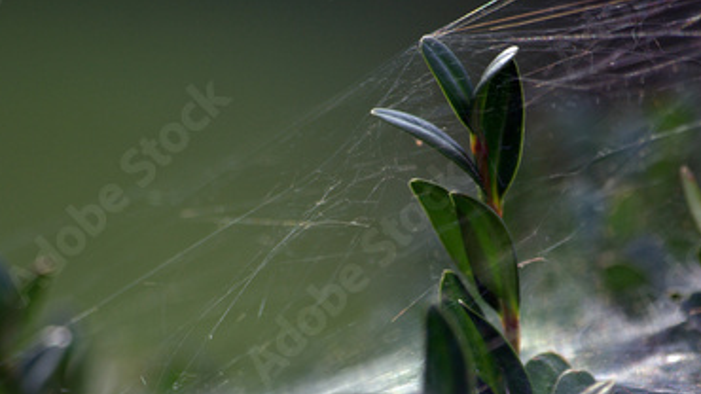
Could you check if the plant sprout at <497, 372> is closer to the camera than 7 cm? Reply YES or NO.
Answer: NO.
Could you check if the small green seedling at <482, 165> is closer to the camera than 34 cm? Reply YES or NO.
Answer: YES.
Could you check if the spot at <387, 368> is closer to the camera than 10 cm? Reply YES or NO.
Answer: NO.
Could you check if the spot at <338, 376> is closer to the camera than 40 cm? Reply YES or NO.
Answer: YES.
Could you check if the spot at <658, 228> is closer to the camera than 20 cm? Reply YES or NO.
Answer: NO.
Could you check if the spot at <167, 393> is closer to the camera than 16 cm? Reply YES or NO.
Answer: NO.
